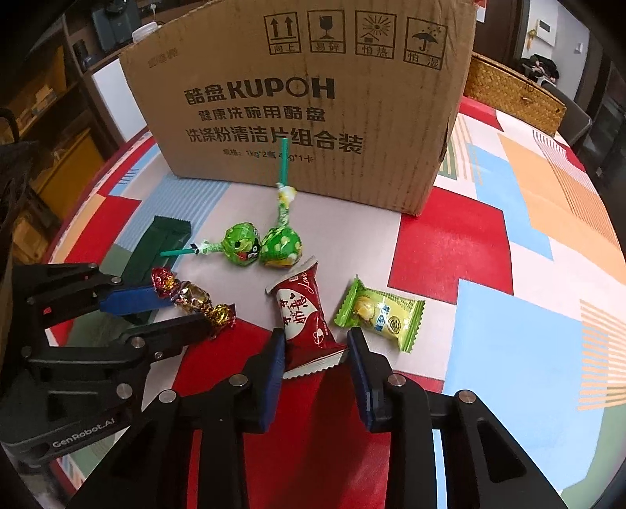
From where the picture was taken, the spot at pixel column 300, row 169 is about 0.16 m away.
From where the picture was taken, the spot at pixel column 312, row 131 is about 0.12 m away.
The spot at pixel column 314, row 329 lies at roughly 0.11 m from the camera.
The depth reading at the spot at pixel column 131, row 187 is 0.22 m.
